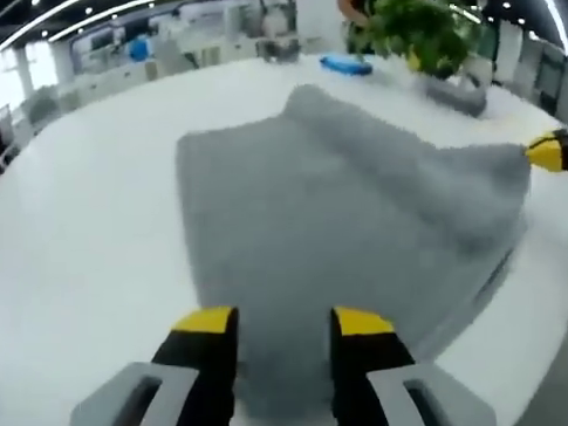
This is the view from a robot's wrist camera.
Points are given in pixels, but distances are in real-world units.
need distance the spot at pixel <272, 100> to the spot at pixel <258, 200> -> Estimated: 30.1 cm.
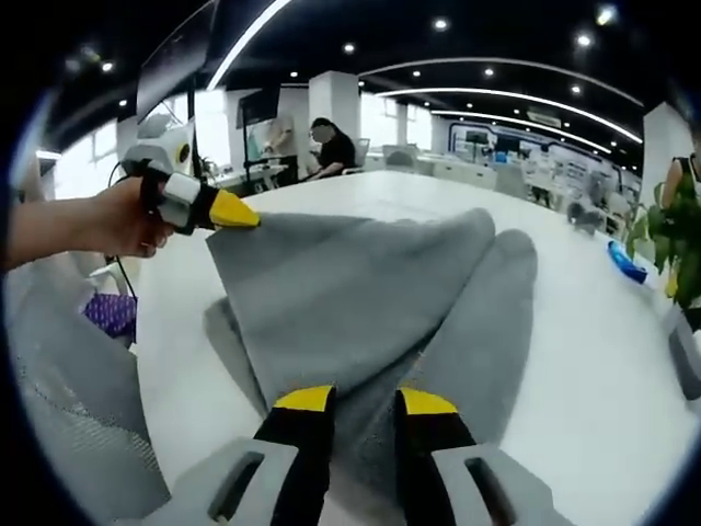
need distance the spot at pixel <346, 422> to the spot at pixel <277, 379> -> Estimated: 5.4 cm.
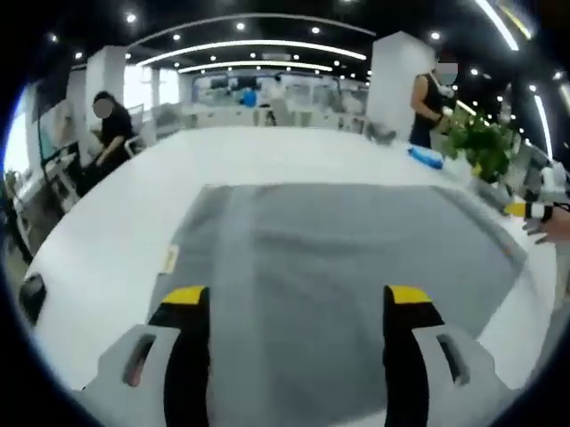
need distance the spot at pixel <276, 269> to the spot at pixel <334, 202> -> Estimated: 19.1 cm.
